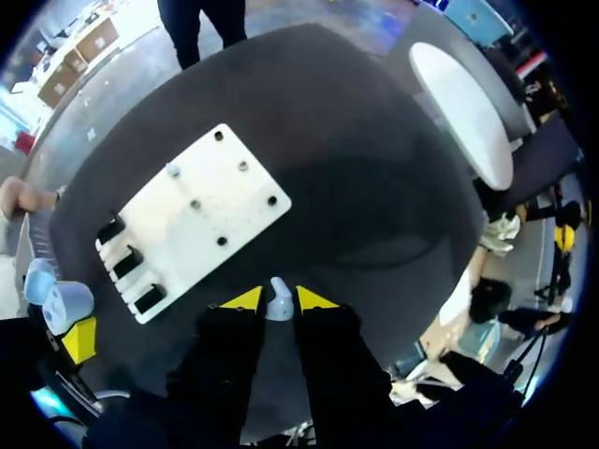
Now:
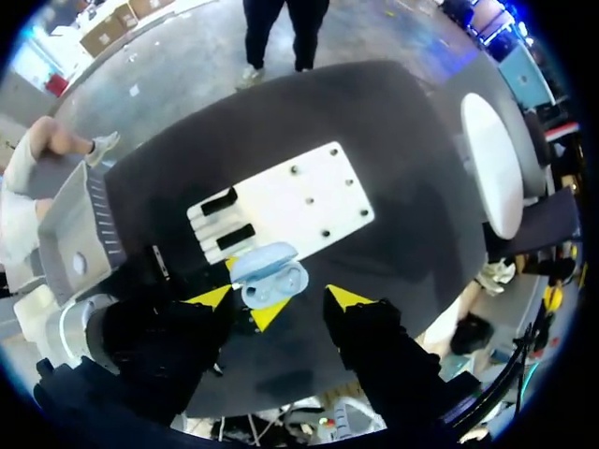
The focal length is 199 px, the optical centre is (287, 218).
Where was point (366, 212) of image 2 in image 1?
[274, 200]
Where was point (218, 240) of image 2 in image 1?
[115, 269]
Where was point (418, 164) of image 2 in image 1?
[352, 118]
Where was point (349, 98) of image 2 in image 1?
[243, 72]
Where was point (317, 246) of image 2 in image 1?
[218, 260]
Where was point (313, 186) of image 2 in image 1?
[197, 185]
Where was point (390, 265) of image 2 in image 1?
[337, 265]
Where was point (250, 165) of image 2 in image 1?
[137, 181]
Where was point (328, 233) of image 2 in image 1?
[224, 240]
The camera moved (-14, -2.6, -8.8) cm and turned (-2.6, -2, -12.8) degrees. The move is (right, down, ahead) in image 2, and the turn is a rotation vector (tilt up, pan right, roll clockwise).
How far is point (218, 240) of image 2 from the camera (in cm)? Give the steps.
Same point in image 1: (115, 269)
Lens distortion: too large to triangulate
Estimated depth: about 29.0 cm
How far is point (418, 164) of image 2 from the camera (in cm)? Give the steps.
Same point in image 1: (352, 118)
Lens distortion: too large to triangulate
Estimated depth: about 35.8 cm
